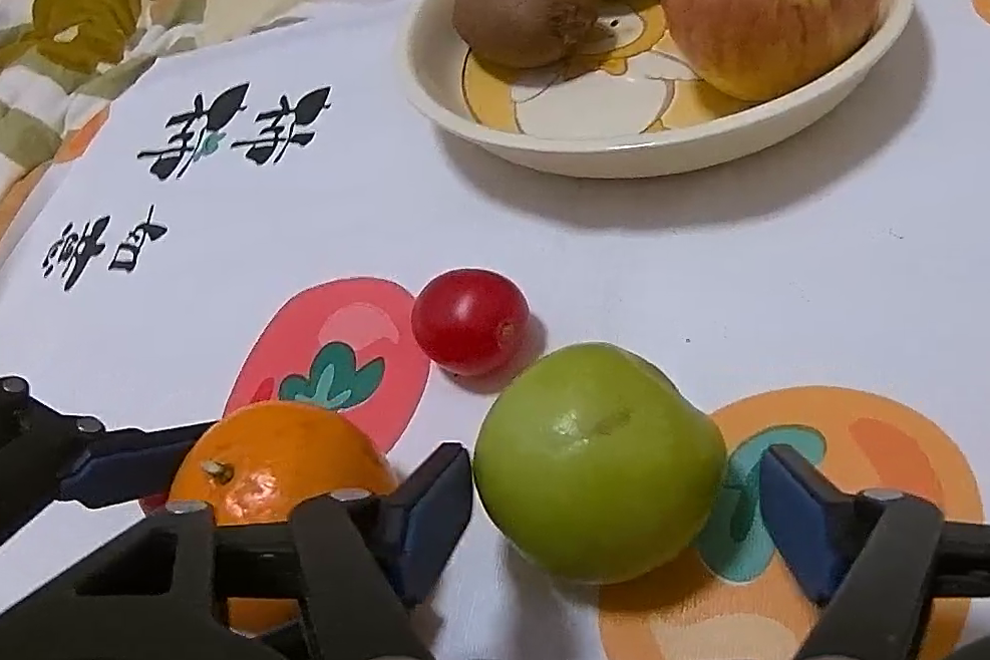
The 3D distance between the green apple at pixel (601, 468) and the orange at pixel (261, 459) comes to 0.078 metres.
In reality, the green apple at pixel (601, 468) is 0.046 metres wide.
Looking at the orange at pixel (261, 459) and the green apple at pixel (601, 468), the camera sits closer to the green apple.
